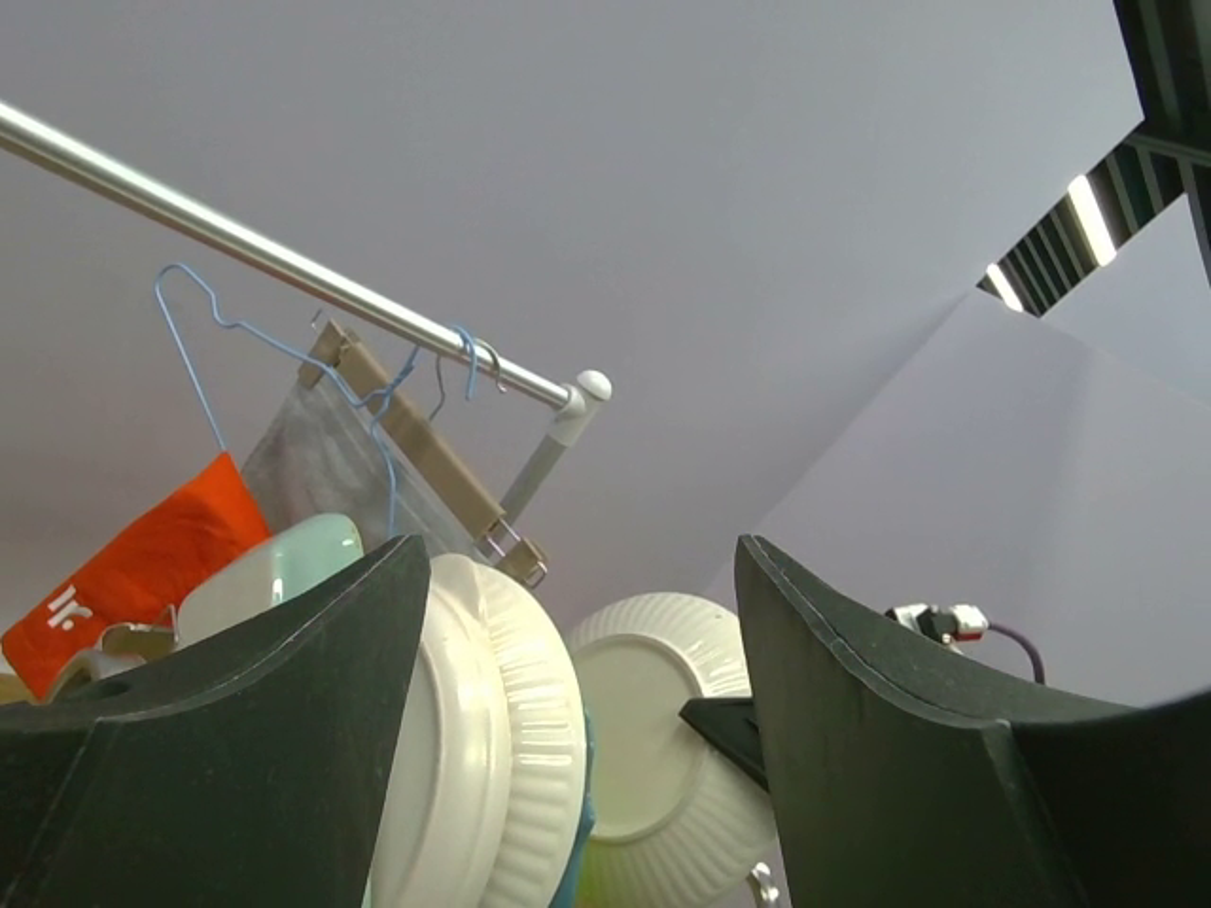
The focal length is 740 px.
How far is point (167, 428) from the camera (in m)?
0.678
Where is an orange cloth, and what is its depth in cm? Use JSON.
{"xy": [209, 521], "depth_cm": 54.0}
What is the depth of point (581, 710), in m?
0.328
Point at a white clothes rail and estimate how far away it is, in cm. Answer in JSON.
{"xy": [309, 279], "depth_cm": 41.5}
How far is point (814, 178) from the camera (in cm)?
81.7
